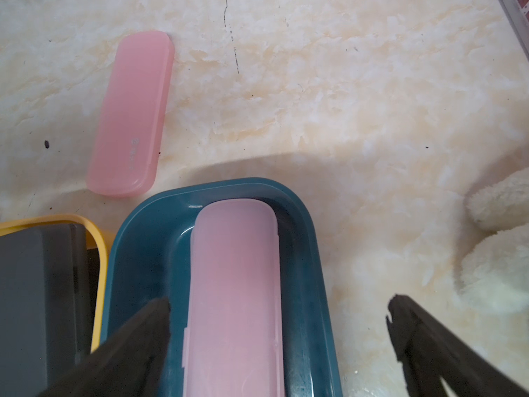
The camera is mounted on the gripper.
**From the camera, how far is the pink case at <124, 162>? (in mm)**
Roughly 277 mm from the viewpoint.

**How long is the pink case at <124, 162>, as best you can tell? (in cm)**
I'd guess 22.8 cm.

